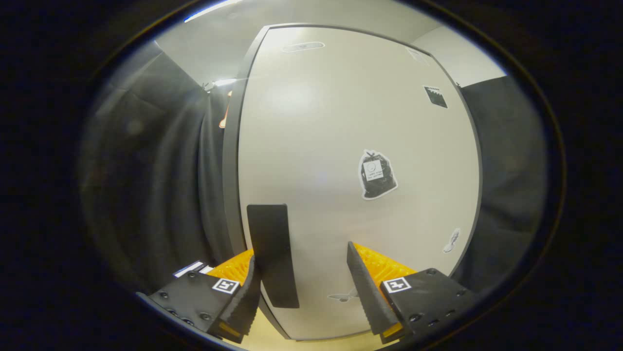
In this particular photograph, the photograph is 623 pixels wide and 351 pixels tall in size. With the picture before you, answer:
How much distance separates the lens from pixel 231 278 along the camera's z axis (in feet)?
0.25

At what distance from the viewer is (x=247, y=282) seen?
0.07 metres

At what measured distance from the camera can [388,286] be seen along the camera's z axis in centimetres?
6.1

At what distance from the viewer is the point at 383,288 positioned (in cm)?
6.2

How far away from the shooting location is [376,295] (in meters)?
0.06

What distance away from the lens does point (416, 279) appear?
60mm
